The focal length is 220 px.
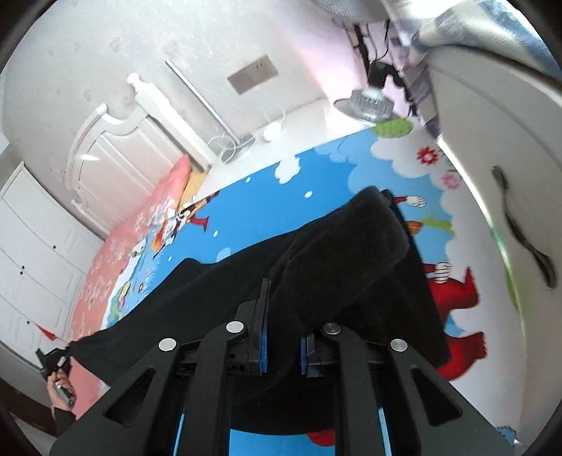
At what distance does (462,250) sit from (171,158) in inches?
42.81

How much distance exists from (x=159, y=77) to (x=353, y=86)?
763mm

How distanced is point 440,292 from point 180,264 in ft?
1.375

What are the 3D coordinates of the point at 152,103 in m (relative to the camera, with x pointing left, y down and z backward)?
(0.521, -0.521, -0.641)

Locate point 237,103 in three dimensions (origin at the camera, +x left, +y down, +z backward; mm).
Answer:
(171, -500, -722)

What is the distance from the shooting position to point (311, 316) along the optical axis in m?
0.100

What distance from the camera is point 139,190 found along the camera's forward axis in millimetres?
1079

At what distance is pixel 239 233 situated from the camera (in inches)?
15.20

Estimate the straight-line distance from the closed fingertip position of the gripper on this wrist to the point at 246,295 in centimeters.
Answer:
14.2

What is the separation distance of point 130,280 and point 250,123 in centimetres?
76.5

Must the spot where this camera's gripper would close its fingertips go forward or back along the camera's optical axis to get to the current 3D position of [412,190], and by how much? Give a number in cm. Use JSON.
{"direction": "forward", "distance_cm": 11.3}

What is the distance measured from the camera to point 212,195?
1.813ft

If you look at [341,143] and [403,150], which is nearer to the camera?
[403,150]

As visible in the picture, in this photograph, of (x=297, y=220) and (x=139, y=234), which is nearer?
(x=297, y=220)

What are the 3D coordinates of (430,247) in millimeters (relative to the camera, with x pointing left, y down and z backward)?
(-160, 16, -193)

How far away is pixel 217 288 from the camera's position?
0.946 ft

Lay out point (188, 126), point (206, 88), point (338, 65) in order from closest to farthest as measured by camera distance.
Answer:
point (338, 65) < point (206, 88) < point (188, 126)

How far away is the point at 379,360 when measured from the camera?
6.8cm

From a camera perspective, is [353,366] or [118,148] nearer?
[353,366]

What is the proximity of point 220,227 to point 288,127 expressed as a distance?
415 millimetres

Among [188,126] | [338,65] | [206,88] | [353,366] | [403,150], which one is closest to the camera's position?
[353,366]

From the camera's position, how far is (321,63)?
0.564 meters

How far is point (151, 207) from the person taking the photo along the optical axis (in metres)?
0.812

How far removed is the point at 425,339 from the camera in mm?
132

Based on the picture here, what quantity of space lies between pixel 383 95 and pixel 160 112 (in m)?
0.801

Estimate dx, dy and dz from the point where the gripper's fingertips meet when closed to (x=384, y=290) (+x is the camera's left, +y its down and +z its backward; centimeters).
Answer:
(-8.8, 1.4, -3.8)

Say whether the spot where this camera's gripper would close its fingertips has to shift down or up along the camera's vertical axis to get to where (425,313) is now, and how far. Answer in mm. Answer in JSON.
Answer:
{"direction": "down", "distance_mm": 34}
